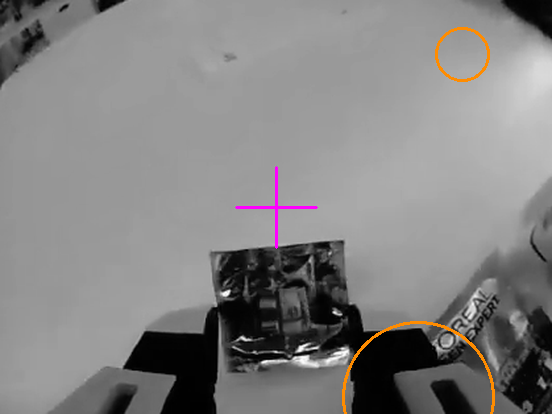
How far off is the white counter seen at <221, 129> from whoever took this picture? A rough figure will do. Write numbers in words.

twenty-three centimetres

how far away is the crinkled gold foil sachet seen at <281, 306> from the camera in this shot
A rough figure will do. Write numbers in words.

twelve centimetres

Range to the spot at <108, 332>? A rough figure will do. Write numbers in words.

fifteen centimetres

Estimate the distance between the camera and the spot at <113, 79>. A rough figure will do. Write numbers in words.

twenty-nine centimetres

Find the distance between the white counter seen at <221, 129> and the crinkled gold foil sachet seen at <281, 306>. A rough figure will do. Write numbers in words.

sixteen centimetres

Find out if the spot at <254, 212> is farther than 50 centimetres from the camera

no

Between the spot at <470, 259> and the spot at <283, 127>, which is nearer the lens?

the spot at <470, 259>

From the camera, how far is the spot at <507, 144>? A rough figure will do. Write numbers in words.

twenty centimetres

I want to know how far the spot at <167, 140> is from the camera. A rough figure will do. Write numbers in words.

twenty-three centimetres

